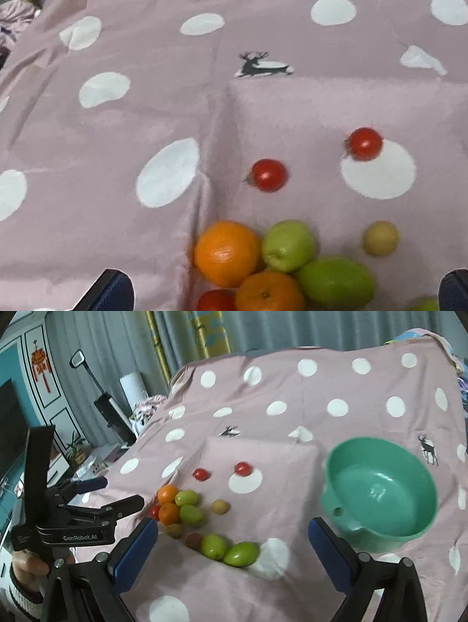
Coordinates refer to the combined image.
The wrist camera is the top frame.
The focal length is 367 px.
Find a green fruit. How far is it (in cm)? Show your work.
Pixel: (288, 245)
Opposite edges: (272, 226), (302, 267)
Size in the image = √((302 − 272)² + (267 − 226)²) = 51 px
Actual size ≈ 3.4 cm
Distance = focal length × actual size ÷ size in the image = 367 × 3.4 ÷ 51 = 24.5 cm
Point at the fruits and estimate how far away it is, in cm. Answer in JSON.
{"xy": [285, 277], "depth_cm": 22.3}
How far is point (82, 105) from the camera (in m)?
0.389
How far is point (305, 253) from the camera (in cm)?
23.9
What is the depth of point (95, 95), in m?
0.402
